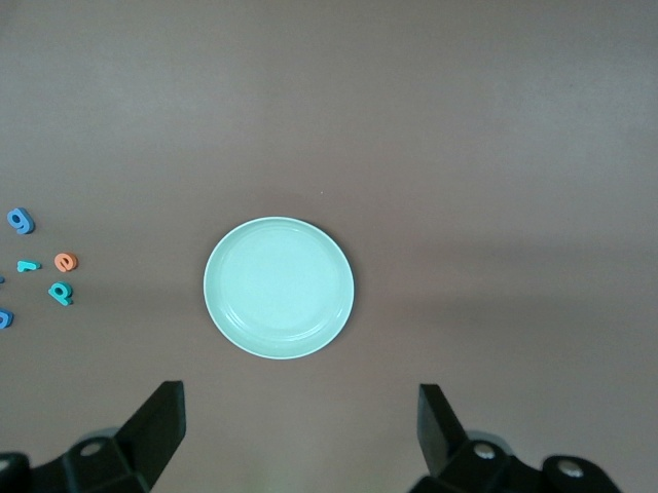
> distance from the spot at pixel 163,335 to the spot at pixel 314,277?
A: 14 inches B: 6 inches C: 4 inches D: 9 inches
D
> Not the pixel distance, the real one: how far is the spot at pixel 14,301 from the spot at pixel 439,399?
A: 26 inches B: 16 inches
A
> Which has more distance from the camera: the spot at pixel 132,343 or the spot at pixel 373,67?
A: the spot at pixel 132,343 B: the spot at pixel 373,67
A
> Which one's further back, the spot at pixel 163,335 or the spot at pixel 439,399?
A: the spot at pixel 439,399 B: the spot at pixel 163,335
B
> Check: the spot at pixel 14,301 nearer than 16 inches to camera?
A: No B: Yes
A
> Need depth of the spot at pixel 358,326 from the camera.
A: 12 inches B: 40 inches C: 7 inches D: 22 inches
D
